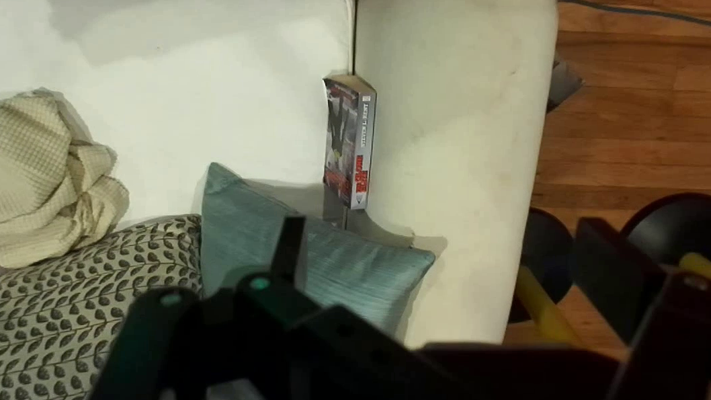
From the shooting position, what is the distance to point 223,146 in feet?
2.477

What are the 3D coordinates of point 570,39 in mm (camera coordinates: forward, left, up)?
(1175, -511, 382)

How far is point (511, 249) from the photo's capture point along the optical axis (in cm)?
65.3

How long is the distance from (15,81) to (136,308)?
0.770 meters

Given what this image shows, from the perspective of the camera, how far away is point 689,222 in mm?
1343

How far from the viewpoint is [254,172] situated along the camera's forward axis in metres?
0.776

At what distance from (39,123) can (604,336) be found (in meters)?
1.518

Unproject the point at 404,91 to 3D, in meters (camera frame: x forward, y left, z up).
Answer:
(0.606, -0.060, 0.135)

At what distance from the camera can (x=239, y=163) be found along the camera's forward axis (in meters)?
0.768

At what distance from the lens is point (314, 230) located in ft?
2.207

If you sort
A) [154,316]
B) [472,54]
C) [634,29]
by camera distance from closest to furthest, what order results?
[154,316]
[472,54]
[634,29]

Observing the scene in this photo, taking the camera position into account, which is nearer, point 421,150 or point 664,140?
point 421,150

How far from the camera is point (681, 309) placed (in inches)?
4.02

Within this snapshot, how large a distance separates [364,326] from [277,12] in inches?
26.26

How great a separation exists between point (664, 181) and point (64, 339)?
1.393m

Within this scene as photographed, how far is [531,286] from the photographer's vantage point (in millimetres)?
1215

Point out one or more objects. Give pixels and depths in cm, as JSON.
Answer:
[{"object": "armrest", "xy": [454, 111], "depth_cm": 57.9}, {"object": "book", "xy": [350, 140], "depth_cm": 68.9}]

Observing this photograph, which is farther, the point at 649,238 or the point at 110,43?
the point at 649,238
